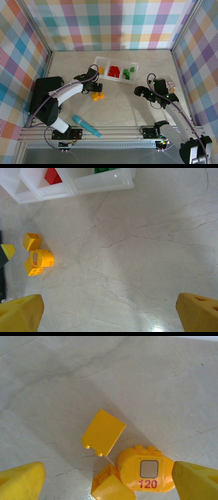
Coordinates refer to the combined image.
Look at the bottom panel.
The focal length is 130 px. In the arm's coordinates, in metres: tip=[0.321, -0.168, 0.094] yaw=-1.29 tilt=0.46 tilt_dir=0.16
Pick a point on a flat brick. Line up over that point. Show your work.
Flat brick: at (103, 432)
Spot straight below the gripper: (105, 453)
Gap right in the picture ≈ -0.002 m
Gap up in the picture ≈ 0.021 m
Picture right, in the arm's axes = (cos(yaw), sin(yaw)) = (cos(-1.29), sin(-1.29)) = (0.277, -0.961)
Picture up, in the arm's axes = (-sin(yaw), cos(yaw)) = (0.961, 0.277)
Move = gap right · picture right + gap up · picture up = -0.002 · (0.277, -0.961) + 0.021 · (0.961, 0.277) = (0.020, 0.008) m
Target = tip + move = (0.321, -0.168) + (0.020, 0.008) = (0.341, -0.160) m
Length of the move = √(0.020² + 0.008²) = 0.022 m
Lined up before moving (within 0.02 m)? 0.022 ≥ 0.02, so no
